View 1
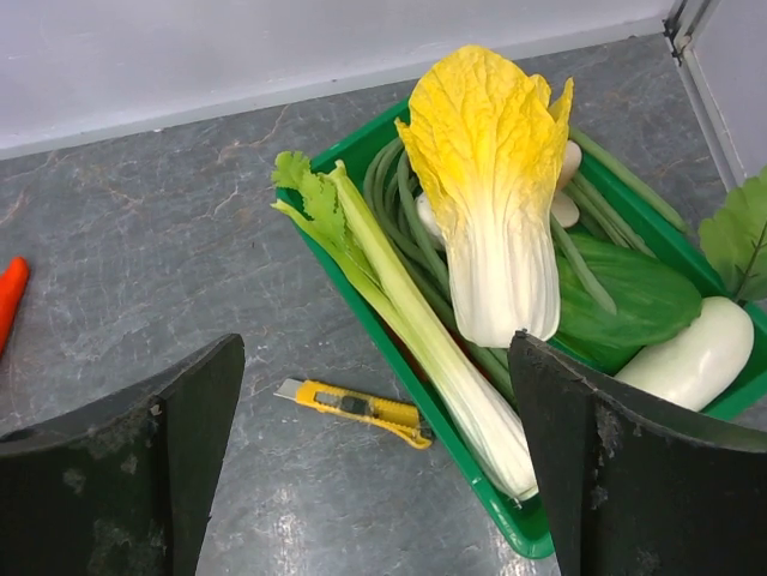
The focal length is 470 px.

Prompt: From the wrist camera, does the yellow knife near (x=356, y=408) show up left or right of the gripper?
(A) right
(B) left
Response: (B) left

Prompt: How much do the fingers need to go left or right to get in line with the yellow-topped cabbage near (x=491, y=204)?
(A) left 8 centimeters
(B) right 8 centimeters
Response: (B) right 8 centimeters

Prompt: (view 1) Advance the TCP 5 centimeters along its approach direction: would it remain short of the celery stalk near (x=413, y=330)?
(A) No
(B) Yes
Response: (B) Yes

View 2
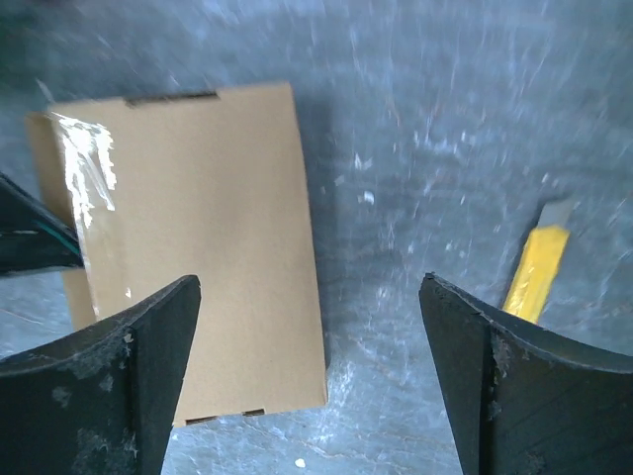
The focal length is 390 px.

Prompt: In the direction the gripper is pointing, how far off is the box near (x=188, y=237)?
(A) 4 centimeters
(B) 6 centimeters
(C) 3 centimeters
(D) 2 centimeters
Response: (B) 6 centimeters

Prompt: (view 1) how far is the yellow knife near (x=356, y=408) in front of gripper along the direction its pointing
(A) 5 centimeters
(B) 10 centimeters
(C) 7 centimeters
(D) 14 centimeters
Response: (B) 10 centimeters

